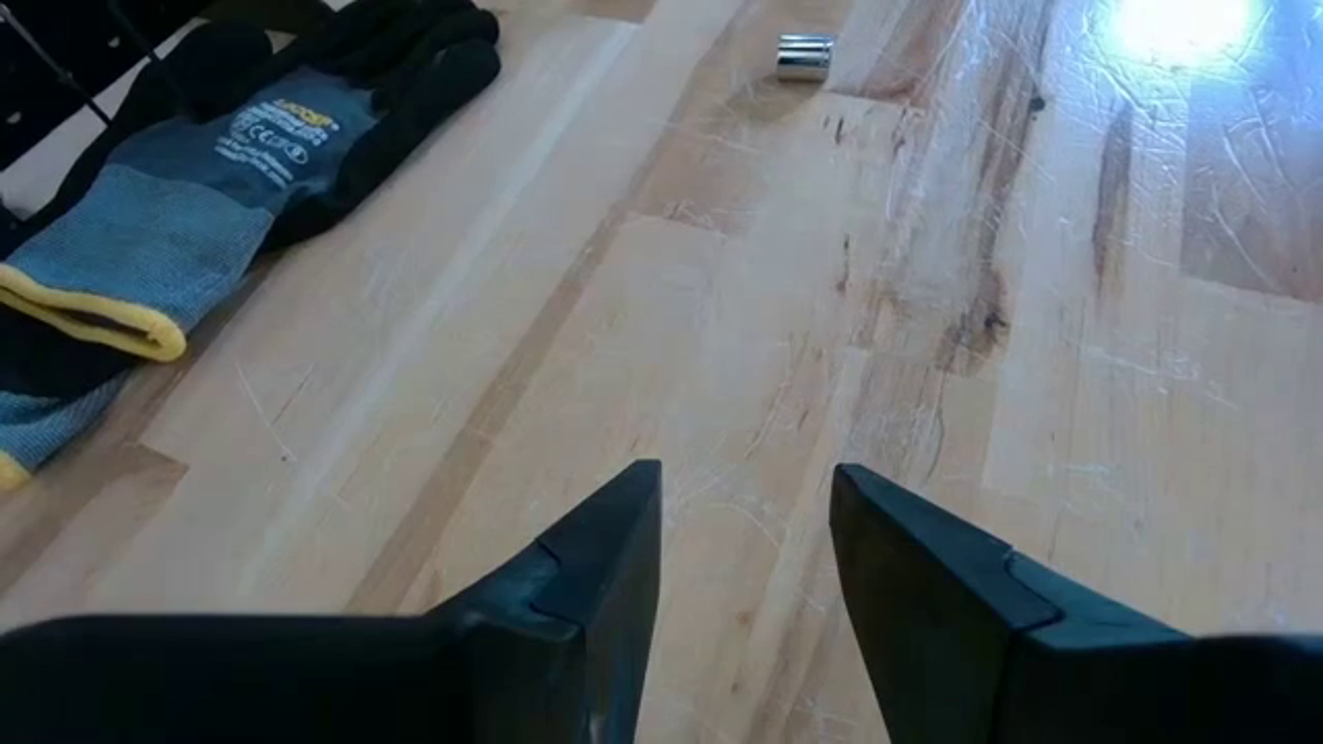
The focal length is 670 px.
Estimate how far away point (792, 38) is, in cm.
27.3
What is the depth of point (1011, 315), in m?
0.20
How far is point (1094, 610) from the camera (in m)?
0.06
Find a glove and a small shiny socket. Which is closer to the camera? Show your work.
Glove: pixel (240, 178), depth: about 24.3 cm
Small shiny socket: pixel (807, 50), depth: about 26.8 cm
Depths: 24.3 < 26.8
Answer: glove
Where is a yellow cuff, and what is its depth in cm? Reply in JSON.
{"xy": [52, 306], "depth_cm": 21.8}
